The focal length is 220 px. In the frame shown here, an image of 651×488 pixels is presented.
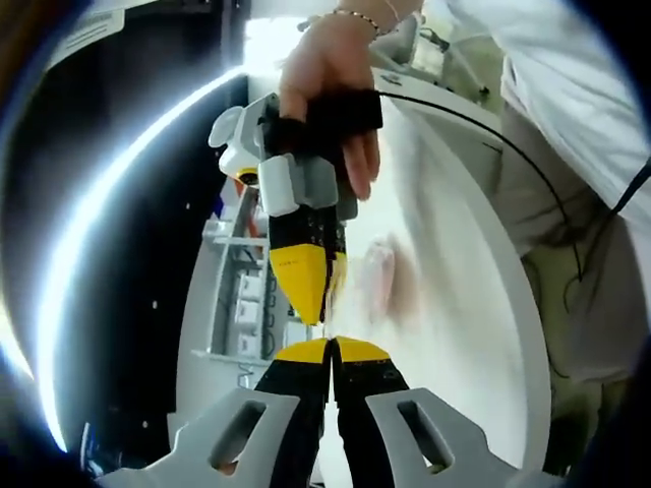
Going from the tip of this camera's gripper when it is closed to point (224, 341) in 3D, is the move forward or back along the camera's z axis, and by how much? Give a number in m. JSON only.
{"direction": "forward", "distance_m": 2.181}

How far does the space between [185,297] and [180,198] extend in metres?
1.46

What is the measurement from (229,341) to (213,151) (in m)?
3.25

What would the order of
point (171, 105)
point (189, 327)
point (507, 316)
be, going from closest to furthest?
1. point (507, 316)
2. point (171, 105)
3. point (189, 327)

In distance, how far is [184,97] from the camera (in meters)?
2.04

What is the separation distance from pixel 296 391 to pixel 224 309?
2856mm

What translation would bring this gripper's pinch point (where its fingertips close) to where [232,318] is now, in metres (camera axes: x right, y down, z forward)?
(-1.299, 0.970, 2.479)

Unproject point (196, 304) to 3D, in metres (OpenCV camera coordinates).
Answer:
(-1.928, 0.893, 2.653)

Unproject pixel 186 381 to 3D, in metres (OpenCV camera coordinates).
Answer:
(-1.902, 1.857, 1.975)

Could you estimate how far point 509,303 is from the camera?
8.7cm

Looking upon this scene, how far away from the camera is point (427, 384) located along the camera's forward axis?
0.16 metres

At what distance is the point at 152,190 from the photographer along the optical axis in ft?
6.10

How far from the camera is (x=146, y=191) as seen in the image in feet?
5.79

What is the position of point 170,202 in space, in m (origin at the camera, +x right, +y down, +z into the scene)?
(-2.109, -0.546, 2.281)

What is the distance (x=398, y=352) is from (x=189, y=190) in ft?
11.50

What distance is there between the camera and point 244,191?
326.5cm

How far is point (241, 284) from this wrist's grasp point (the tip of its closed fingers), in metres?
2.49

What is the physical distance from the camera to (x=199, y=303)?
2671mm

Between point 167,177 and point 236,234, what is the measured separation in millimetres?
1325

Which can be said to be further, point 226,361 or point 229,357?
point 226,361

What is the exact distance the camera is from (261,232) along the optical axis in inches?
127.47

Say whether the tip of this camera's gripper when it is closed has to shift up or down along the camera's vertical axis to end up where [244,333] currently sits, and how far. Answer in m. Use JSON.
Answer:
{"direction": "down", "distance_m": 0.988}

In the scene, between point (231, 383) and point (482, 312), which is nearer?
point (482, 312)

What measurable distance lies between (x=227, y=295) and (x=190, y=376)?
52.40 inches

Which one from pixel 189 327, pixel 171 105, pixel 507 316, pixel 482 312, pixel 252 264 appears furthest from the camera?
pixel 252 264

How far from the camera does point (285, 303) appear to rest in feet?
9.59
